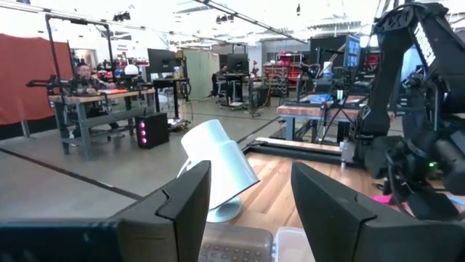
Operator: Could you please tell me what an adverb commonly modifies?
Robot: An adverb commonly modifies a verb, an adjective or another adverb.
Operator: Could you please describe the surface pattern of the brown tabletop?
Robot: It has a wood-grain look with lighter and darker strips.
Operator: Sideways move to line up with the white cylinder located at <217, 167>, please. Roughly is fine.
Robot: 4 cm left.
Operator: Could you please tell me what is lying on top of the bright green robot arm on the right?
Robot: The robot arm on the right is black, not bright green, and I can't see anything lying on top of it.
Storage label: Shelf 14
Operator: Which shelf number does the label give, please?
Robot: Shelf 14.
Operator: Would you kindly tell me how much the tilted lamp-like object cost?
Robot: I can't tell from a photo.
